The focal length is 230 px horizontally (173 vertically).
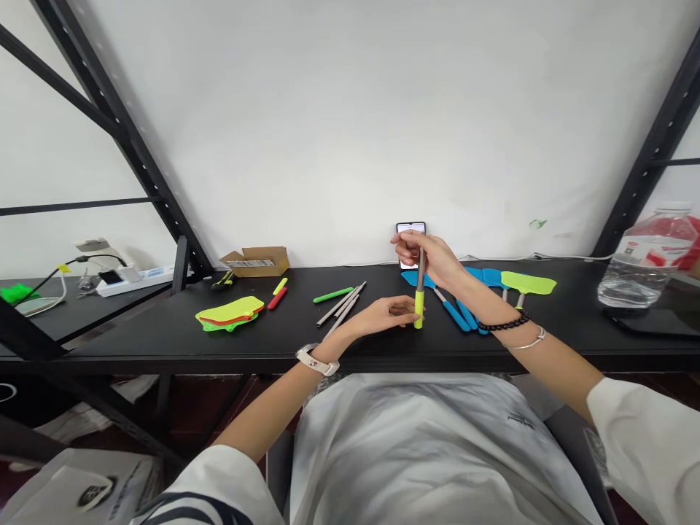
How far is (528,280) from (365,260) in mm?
414

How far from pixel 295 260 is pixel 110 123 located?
1.790 feet

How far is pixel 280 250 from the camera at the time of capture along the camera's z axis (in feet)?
2.275

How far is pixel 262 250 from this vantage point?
70.4cm

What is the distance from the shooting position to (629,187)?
0.484 meters

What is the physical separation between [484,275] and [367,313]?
0.357 m

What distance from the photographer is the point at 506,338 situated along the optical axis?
257 mm

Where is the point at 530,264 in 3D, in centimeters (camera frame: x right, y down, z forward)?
(50.5, 0.6, 60.8)

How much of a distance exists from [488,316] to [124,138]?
33.70 inches

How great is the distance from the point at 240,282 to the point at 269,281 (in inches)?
3.42

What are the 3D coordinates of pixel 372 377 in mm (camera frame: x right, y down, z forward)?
(47, 312, 471)

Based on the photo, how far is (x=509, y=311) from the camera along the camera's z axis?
0.255 metres

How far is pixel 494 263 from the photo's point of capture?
636 millimetres

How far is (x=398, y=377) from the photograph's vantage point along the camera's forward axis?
466 millimetres

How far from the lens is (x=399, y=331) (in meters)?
0.396

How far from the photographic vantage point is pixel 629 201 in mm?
499

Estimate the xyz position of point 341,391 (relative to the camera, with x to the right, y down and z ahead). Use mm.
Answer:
(-15, 313, 429)

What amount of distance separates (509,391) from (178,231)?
935mm
